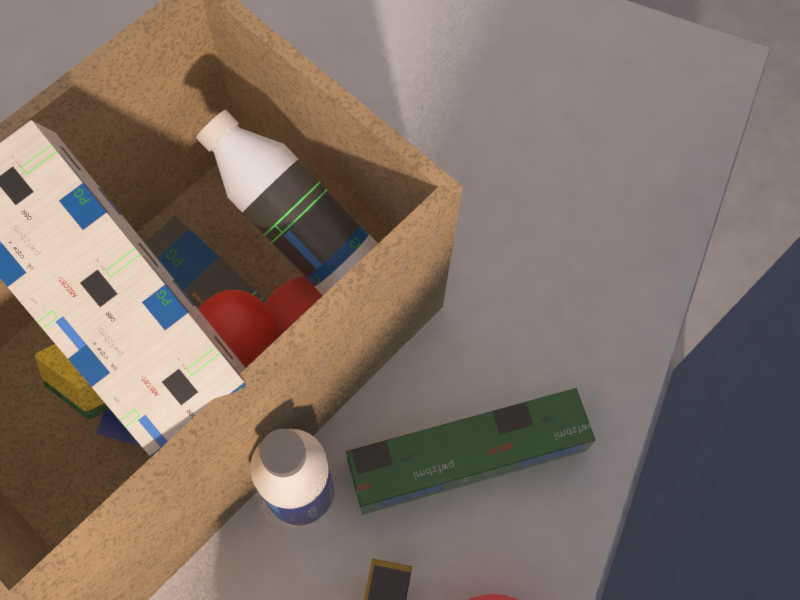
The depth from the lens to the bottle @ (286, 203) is 0.669 m.
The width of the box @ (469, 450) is 0.051 m.
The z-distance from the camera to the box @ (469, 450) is 0.745 m.
